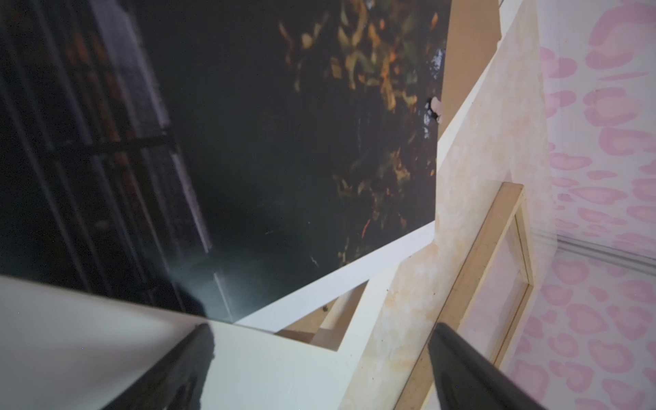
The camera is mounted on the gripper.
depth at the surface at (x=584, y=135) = 363 mm
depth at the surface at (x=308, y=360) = 139 mm
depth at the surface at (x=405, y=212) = 164 mm
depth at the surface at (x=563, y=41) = 271 mm
